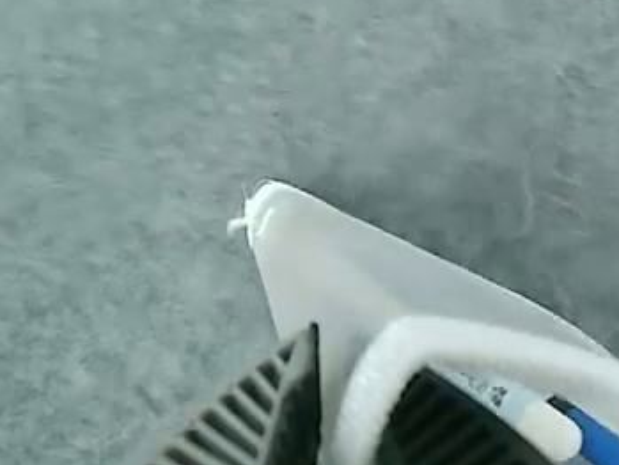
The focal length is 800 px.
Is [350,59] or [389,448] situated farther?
[350,59]

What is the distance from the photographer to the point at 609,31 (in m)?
0.337

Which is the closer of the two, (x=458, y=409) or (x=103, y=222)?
(x=458, y=409)

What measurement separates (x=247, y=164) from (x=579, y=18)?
6.14 inches

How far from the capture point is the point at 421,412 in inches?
4.36

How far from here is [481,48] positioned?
1.100 feet

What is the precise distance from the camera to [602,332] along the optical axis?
29.8cm

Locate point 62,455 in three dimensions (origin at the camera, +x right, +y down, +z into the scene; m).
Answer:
(-0.085, 0.077, 0.288)

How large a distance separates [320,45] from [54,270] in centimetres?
13.6

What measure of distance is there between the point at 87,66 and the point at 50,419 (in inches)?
5.39

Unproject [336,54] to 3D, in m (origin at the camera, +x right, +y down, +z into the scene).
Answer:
(0.011, -0.073, 0.335)

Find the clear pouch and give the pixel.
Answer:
[430,302]

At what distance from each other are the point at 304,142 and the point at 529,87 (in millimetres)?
97

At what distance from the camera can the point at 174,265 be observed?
0.309 m

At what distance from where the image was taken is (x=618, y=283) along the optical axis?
0.304 meters

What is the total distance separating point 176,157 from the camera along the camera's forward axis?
32.2cm

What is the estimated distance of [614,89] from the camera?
32.9 cm

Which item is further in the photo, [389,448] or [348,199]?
[348,199]
